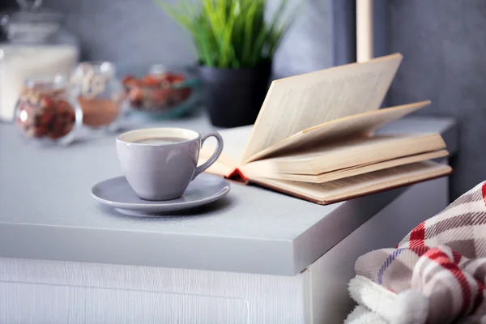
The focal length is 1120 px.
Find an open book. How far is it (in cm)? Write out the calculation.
Pixel: (329, 137)
Edge pixels: (202, 149), (438, 134)
Apparent size = √((438 - 202)² + (149 - 134)²) = 236 px
True size ≈ 27.4 cm
Distance = focal length × true size / apparent size = 1120 × 27.4 / 236 = 130.0 cm
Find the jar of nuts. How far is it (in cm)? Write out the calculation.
Pixel: (47, 111)
Edge pixels: (31, 78), (63, 143)
Apparent size = √((63 - 31)² + (143 - 78)²) = 72 px
True size ≈ 10.1 cm
Distance = focal length × true size / apparent size = 1120 × 10.1 / 72 = 157.1 cm
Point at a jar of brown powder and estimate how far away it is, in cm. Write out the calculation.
Pixel: (99, 94)
Edge pixels: (90, 61), (108, 130)
Apparent size = √((108 - 90)² + (130 - 61)²) = 71 px
True size ≈ 10.6 cm
Distance = focal length × true size / apparent size = 1120 × 10.6 / 71 = 167.2 cm
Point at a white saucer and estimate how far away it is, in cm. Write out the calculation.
Pixel: (148, 207)
Edge pixels: (95, 198), (228, 191)
Apparent size = √((228 - 95)² + (198 - 191)²) = 133 px
True size ≈ 14.9 cm
Distance = focal length × true size / apparent size = 1120 × 14.9 / 133 = 125.5 cm
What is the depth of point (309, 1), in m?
1.667
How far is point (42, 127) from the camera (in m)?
1.562
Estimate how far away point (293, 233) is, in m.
1.144
